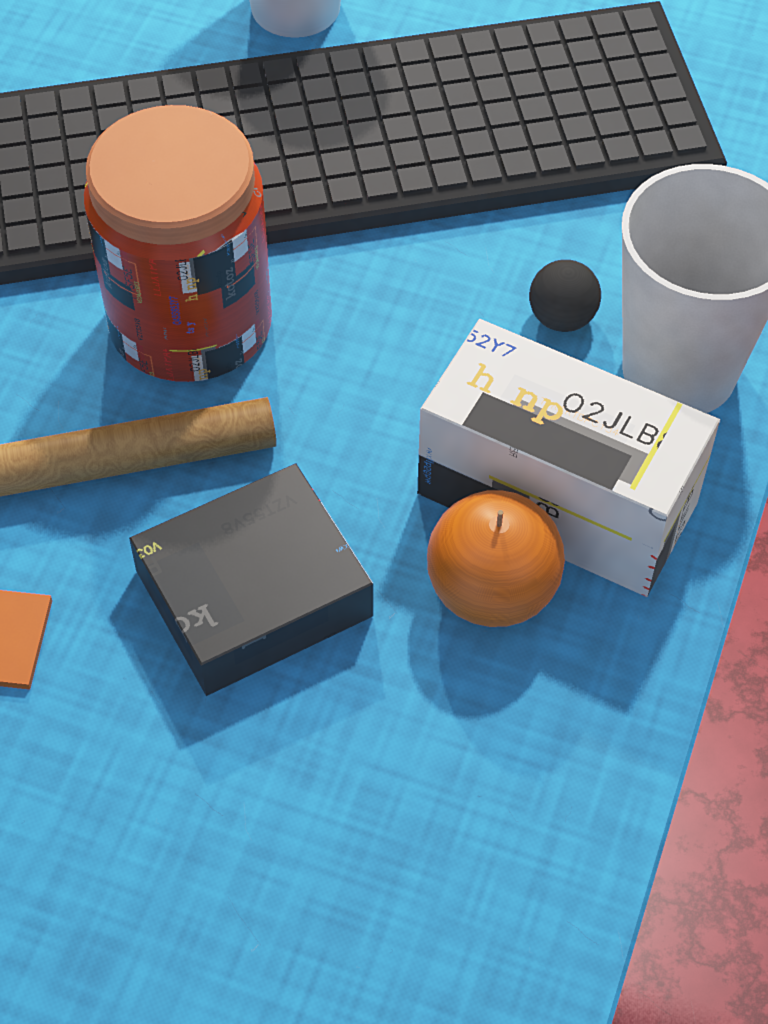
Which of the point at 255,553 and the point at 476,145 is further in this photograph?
the point at 476,145

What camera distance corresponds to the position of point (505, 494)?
32.46 inches

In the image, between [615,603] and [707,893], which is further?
[707,893]

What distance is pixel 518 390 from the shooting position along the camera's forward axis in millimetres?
833

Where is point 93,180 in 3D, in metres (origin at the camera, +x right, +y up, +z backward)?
(-0.133, 0.152, -0.838)

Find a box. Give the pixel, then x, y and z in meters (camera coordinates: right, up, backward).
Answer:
(567,450), at (0.082, 0.027, -0.815)

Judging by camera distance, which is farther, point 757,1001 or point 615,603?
point 757,1001

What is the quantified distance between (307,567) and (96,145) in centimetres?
22.0

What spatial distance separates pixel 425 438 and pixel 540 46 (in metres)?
0.307

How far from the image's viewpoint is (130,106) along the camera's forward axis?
1009 mm

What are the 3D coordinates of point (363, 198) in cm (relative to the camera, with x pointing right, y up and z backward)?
(-1.1, 16.7, -97.2)

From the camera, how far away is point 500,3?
3.528 ft

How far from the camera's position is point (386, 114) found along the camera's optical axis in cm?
100.2

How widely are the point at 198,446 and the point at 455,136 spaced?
246 millimetres

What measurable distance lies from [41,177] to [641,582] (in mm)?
390

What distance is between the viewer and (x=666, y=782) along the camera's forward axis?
2.640ft

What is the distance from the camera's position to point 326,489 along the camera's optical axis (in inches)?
34.96

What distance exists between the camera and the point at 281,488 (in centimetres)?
85.1
